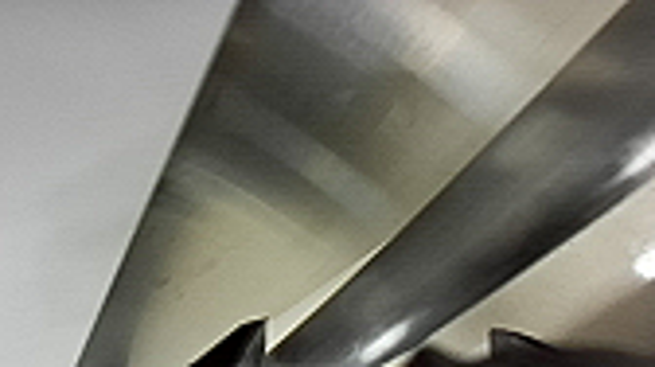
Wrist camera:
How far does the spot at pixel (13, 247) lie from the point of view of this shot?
It's about 122 mm away.
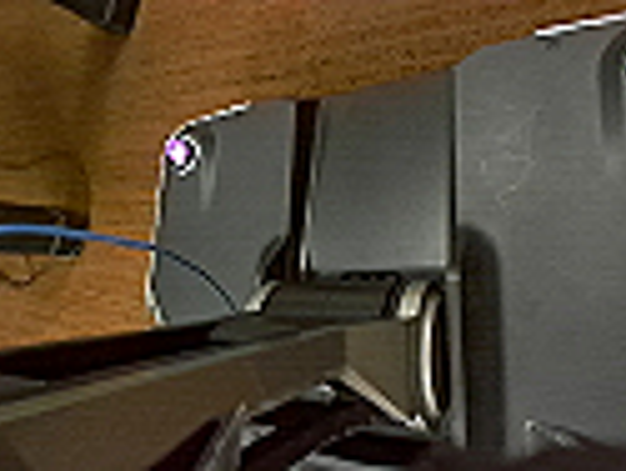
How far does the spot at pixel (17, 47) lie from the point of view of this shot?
It's about 1355 mm away.
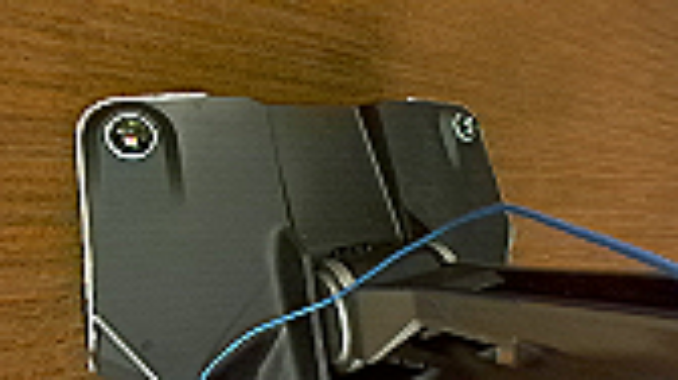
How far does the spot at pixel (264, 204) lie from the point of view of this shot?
It's about 473 mm away.
